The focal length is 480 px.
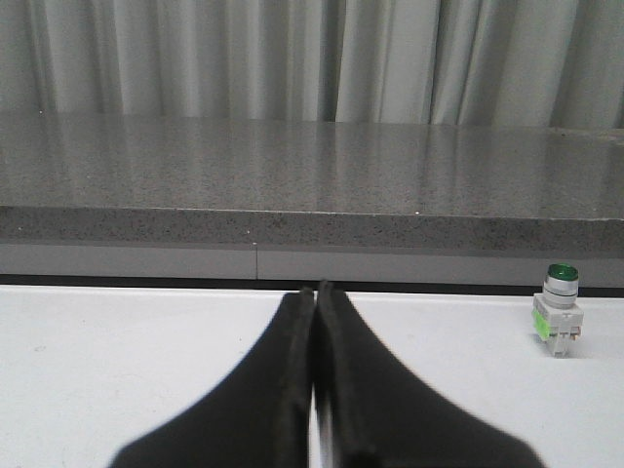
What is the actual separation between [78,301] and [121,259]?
0.201 ft

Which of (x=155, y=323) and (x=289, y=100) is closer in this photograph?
(x=155, y=323)

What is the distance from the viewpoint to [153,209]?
1.679 feet

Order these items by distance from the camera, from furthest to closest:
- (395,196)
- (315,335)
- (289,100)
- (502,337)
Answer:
(289,100) → (395,196) → (502,337) → (315,335)

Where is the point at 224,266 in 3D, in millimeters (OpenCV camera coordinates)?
(-101, 62, 550)

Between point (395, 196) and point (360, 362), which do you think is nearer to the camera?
point (360, 362)

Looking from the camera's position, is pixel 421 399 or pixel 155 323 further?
pixel 155 323

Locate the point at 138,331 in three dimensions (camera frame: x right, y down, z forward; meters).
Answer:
(-0.169, 0.116, 0.466)

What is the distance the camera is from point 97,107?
1.139 meters

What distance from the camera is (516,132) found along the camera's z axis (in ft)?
3.338

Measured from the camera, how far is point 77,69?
3.576 ft

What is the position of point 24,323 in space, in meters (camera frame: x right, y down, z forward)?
(-0.284, 0.109, 0.475)

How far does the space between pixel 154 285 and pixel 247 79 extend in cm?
65.9

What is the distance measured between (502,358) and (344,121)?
0.756 metres

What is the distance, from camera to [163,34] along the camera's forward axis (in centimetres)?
107.1

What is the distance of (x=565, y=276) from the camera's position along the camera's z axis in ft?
1.384

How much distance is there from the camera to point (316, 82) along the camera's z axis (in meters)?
1.071

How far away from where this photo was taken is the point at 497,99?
1139mm

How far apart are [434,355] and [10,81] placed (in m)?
1.110

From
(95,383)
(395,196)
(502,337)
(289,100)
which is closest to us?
(95,383)

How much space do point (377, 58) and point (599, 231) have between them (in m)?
0.688

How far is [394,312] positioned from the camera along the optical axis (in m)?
0.510

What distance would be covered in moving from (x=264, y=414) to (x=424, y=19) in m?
1.069
